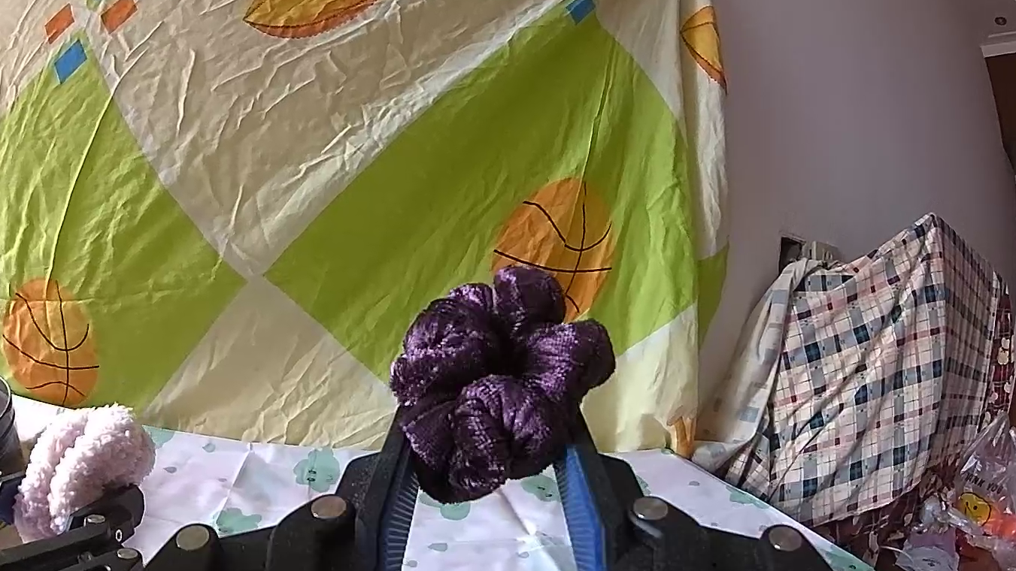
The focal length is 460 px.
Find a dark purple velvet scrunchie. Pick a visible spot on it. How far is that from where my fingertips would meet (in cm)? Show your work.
Where the fingertips would meet: at (489, 427), depth ≈ 12.9 cm
Dark purple velvet scrunchie: at (499, 381), depth ≈ 10.4 cm
Ahead = object depth - fingertip depth = 10.4 - 12.9 = -2.5 cm
Right of the fingertips ≈ 0.2 cm
Down from the fingertips ≈ -1.8 cm
Straight-line distance = sqrt(ahead^2 + right^2 + down^2) = sqrt((-2.5)^2 + 0.2^2 + (-1.8)^2) = 3.1 cm
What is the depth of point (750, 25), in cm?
52.7
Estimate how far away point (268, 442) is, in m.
0.429
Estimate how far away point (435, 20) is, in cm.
40.2
